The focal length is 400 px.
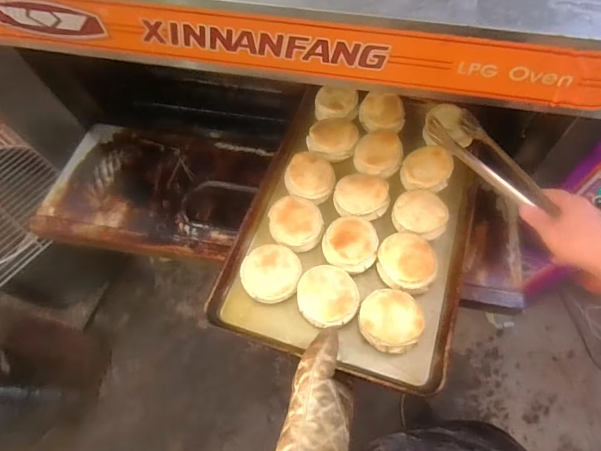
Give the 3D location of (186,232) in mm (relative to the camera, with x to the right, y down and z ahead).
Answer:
(-222, 13, 815)

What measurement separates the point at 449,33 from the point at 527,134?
0.41 meters

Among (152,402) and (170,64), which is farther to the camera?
(152,402)

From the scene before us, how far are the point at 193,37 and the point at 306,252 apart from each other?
39.8 centimetres

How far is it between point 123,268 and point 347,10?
144.3 centimetres

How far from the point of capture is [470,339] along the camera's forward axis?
4.995 feet

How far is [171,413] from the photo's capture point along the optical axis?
1.52 metres

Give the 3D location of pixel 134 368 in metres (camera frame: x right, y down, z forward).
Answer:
(-0.619, 0.536, 1.608)

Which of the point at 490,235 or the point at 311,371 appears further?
the point at 490,235

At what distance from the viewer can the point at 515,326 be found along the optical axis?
59.79 inches

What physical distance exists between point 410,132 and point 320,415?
58.9 centimetres

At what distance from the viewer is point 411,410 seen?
4.587 feet

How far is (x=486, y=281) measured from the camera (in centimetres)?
71.5

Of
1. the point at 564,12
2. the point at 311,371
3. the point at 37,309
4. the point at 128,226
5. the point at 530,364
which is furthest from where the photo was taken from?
the point at 37,309

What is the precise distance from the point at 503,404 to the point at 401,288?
3.573 ft

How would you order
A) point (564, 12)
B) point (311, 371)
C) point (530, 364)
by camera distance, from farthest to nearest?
point (530, 364) → point (311, 371) → point (564, 12)

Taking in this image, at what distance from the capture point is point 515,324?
4.982 feet

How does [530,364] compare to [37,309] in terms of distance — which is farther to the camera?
[37,309]

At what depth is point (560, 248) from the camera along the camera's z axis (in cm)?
47.0

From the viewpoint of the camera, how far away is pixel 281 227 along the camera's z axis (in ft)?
2.44

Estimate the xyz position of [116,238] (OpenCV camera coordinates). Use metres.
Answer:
(-0.361, 0.024, 0.827)

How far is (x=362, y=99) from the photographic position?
853mm

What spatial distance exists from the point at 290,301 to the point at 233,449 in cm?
96.0
